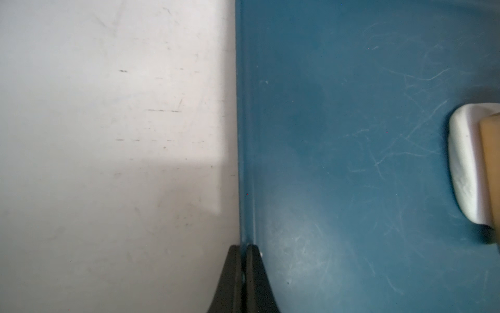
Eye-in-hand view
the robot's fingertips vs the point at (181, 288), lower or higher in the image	Higher.
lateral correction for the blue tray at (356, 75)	Right.
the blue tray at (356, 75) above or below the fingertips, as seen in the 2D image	Above.
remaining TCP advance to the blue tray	2.3 inches.
